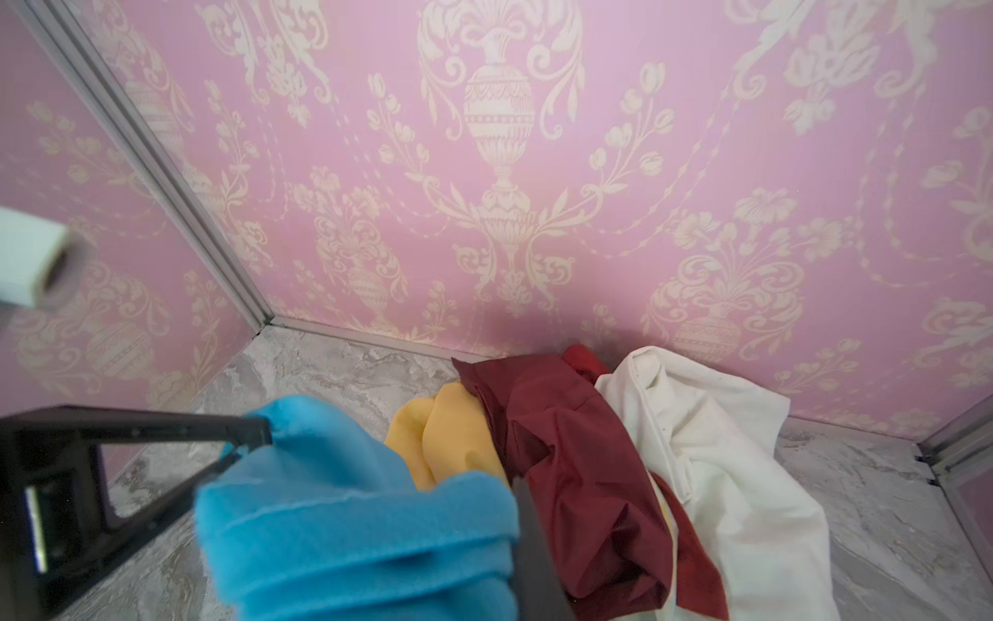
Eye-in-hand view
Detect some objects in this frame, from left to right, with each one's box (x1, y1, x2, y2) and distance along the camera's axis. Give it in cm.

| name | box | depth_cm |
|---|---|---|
| yellow cloth | [385, 382, 507, 490] | 39.5 |
| dark red cloth | [453, 355, 673, 621] | 29.2 |
| dark red cloth | [562, 344, 611, 383] | 49.4 |
| white cloth | [596, 347, 839, 621] | 36.5 |
| dark red cloth | [651, 473, 729, 621] | 30.8 |

